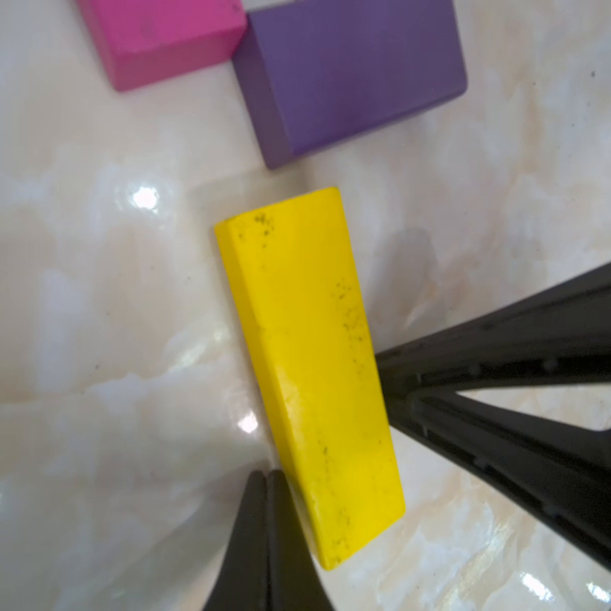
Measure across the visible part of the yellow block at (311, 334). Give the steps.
Real size ≈ 8.5 cm
Edges: (275, 204), (370, 540)
Size in pixels = √((370 - 275)² + (540 - 204)²) = 349 px
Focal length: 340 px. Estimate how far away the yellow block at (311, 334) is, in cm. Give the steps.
Depth = focal length · real size / size in pixels = 340 · 8.5 / 349 = 8.3 cm
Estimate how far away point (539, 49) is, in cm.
12.8
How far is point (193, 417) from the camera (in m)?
0.089
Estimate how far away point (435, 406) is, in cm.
9.4
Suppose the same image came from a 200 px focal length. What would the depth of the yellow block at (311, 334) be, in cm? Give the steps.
Depth = focal length · real size / size in pixels = 200 · 8.5 / 349 = 4.9 cm
